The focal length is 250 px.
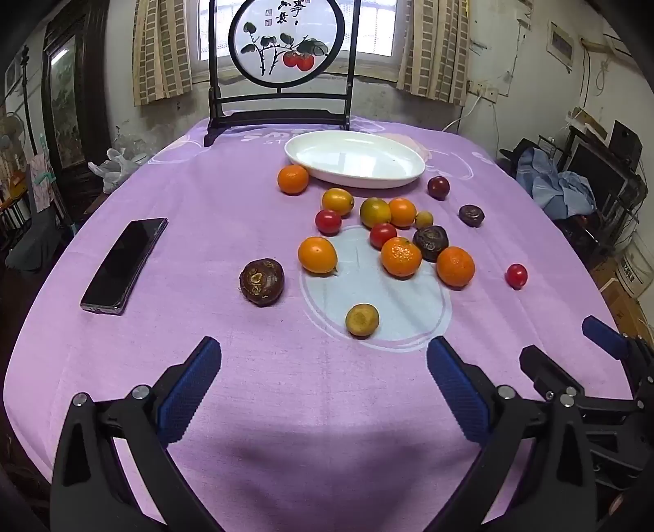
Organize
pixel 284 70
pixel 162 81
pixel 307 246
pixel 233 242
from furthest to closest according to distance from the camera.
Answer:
1. pixel 162 81
2. pixel 284 70
3. pixel 233 242
4. pixel 307 246

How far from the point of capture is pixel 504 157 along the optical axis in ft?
3.61

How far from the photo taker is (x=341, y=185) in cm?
37.9

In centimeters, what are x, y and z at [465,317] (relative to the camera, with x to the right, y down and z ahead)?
(14.4, 4.8, 22.2)

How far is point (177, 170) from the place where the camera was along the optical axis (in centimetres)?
40.2

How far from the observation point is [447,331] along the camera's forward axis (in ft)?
0.69

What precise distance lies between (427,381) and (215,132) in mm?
681

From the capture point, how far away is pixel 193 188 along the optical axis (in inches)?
14.12

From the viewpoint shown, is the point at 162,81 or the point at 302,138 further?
the point at 162,81

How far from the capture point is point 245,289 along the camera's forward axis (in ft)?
0.71

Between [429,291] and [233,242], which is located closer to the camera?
[429,291]

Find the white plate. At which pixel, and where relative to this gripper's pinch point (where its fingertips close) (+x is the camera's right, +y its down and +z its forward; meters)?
(355, 160), offset (0.062, -0.244, 0.317)

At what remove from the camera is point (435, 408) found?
161 millimetres

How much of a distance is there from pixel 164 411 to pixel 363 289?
0.680 ft

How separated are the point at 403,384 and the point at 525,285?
23.0cm

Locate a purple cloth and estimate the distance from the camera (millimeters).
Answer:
[254, 388], 170 millimeters

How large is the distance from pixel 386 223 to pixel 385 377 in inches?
7.14

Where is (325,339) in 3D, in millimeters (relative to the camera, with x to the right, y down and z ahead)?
(2, 58, 203)

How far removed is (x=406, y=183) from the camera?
0.37 metres
